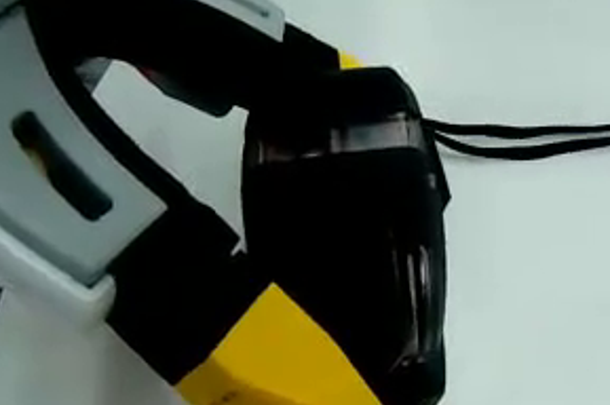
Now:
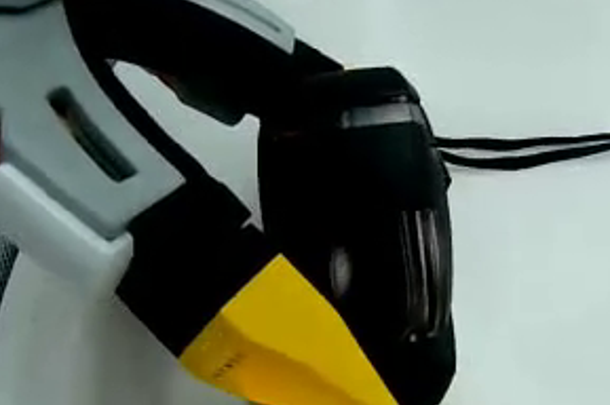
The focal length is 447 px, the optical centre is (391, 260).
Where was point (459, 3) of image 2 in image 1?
out of view
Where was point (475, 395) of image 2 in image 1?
[463, 396]
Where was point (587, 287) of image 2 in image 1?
[590, 289]
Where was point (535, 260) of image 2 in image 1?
[537, 257]
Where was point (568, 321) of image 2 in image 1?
[566, 324]
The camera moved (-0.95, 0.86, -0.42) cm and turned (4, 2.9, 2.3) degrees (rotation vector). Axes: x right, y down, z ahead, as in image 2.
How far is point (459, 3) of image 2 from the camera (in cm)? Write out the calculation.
Match in image 1: out of view, so can't triangulate
Depth by eye ≈ 37.6 cm
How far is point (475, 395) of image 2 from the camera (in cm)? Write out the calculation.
Match in image 1: (463, 396)
Lens distortion: too large to triangulate
Depth by eye ≈ 14.1 cm
